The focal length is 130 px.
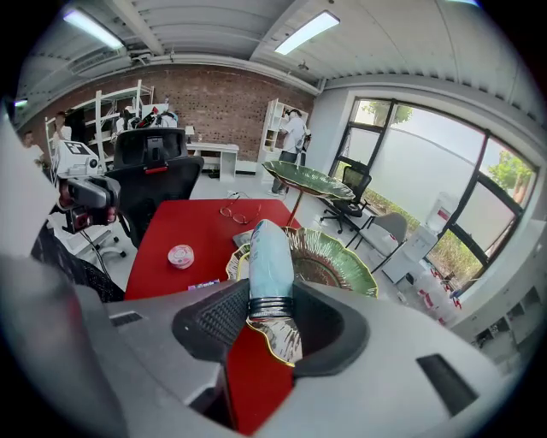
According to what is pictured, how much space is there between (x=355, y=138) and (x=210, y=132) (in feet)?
11.09

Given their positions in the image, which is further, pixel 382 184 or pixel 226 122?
pixel 226 122

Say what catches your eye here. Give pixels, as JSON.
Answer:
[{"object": "tube", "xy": [267, 256]}]

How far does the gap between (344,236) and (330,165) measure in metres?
1.93

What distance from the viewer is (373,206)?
7.360ft

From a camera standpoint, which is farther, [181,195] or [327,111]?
[327,111]

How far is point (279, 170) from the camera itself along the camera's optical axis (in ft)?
0.78

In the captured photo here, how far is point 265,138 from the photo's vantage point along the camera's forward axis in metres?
2.87

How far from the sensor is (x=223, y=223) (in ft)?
1.56

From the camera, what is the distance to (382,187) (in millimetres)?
2014

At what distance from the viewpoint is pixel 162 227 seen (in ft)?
1.25

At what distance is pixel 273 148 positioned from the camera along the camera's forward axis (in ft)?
10.16

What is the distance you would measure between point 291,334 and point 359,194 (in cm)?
252.7

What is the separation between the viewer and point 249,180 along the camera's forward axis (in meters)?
3.17

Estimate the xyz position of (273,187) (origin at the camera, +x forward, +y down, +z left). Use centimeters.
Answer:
(280.1, -64.9, -1.0)

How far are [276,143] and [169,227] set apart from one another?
11.180ft

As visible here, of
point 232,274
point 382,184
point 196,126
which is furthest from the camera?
point 196,126

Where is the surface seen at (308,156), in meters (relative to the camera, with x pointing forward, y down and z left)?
(3.353, -1.685, -1.016)
